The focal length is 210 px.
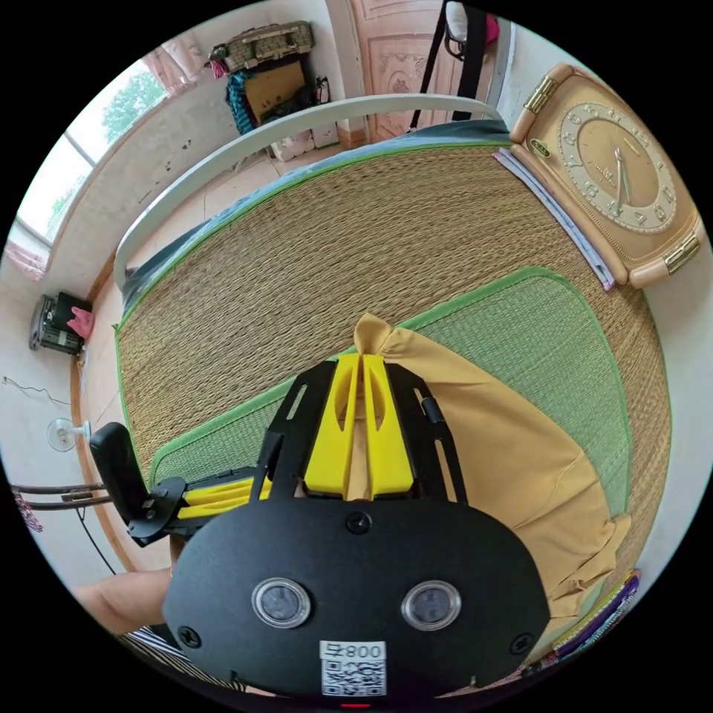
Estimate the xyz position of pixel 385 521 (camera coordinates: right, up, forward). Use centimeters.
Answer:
(0.8, -4.1, 4.5)

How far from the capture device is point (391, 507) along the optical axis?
48 millimetres

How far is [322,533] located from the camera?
42 mm

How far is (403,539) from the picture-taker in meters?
0.04

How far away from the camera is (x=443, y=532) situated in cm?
4.1

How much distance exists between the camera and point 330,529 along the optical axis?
0.140ft

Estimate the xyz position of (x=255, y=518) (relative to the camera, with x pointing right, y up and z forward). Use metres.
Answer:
(-0.027, -0.042, 0.043)

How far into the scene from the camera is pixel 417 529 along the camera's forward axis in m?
0.04

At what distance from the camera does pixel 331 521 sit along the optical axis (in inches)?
1.75

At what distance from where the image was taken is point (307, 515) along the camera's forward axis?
0.148ft

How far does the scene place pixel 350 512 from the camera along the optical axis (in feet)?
0.15
